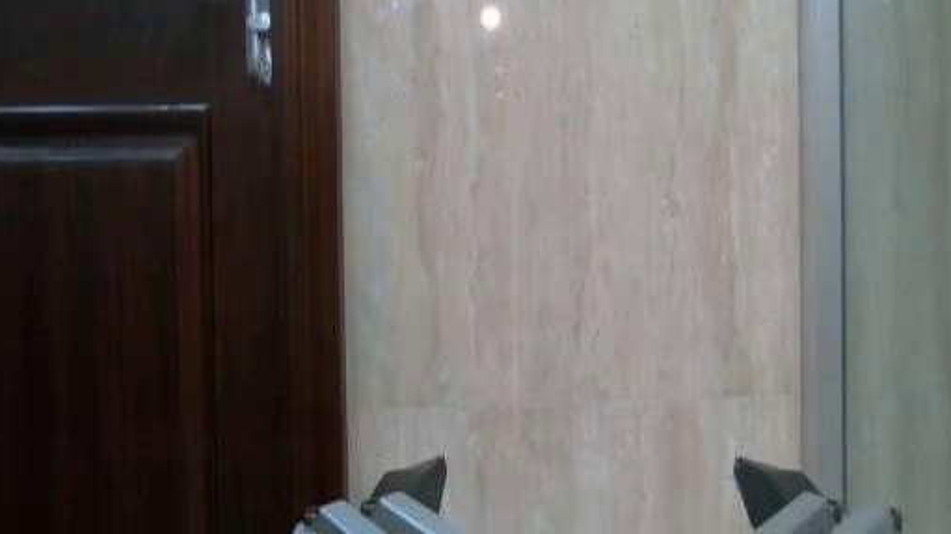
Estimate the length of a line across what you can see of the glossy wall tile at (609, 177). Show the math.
Physical span ~ 49.6 cm
Edges: (344, 179), (796, 176)
Span in the image = sqrt((796 - 344)**2 + (179 - 176)**2) = 452 px
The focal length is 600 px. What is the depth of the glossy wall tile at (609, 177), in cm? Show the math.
Distance = focal length * physical span / span in the image = 600 * 49.6 / 452 = 65.8 cm
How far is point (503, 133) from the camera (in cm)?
65.5
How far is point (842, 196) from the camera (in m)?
0.65
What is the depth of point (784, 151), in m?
0.68
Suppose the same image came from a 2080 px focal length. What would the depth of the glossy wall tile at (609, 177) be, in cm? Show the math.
Distance = focal length * physical span / span in the image = 2080 * 49.6 / 452 = 228.2 cm
